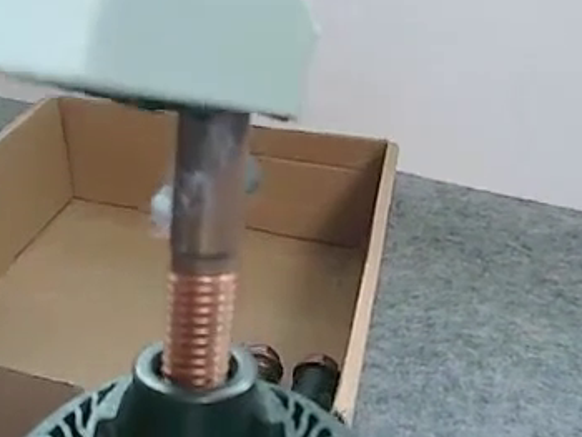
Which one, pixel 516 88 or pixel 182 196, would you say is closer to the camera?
pixel 182 196

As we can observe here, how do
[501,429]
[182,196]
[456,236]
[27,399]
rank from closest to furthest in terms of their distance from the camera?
[182,196], [27,399], [501,429], [456,236]

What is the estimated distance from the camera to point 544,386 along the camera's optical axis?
32.8 cm

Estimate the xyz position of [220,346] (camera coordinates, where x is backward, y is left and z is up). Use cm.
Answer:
(-10.4, 1.0, -1.8)

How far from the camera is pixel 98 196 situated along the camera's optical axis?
42.4 centimetres

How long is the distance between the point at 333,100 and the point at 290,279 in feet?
0.430

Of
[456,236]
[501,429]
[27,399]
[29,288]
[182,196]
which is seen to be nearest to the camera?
[182,196]

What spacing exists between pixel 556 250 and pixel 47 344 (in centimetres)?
27.5

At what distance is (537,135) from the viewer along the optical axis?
0.429 meters

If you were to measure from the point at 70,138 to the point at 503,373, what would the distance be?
252mm

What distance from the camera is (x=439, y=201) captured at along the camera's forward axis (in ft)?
1.505

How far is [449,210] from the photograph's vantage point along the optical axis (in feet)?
1.481

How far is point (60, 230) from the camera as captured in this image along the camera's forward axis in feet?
1.322

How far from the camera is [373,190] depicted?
376mm

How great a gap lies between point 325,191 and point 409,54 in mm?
105

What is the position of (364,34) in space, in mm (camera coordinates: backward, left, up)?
(-432, -42, 104)

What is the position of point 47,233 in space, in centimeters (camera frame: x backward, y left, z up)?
(-39.8, 13.0, -0.8)

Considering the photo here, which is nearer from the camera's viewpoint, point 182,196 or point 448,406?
point 182,196

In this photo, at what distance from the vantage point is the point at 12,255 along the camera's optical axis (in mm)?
370

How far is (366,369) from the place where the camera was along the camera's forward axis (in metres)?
0.330

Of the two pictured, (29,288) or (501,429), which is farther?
(29,288)

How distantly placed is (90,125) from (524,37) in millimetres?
235

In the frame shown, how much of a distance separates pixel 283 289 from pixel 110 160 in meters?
0.121
